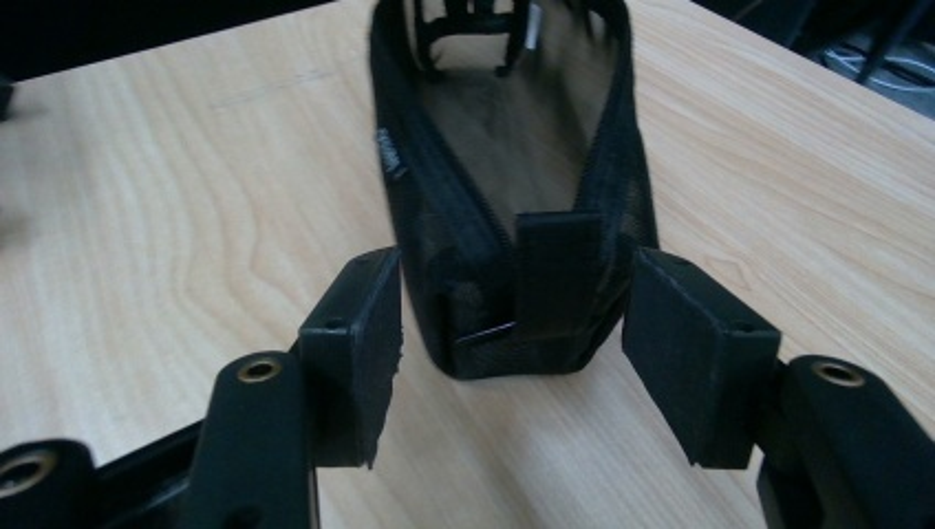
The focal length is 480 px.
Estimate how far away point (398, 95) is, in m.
0.142
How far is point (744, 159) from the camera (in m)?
0.248
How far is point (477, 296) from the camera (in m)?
0.126
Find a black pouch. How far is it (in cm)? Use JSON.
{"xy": [521, 225], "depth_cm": 10.2}
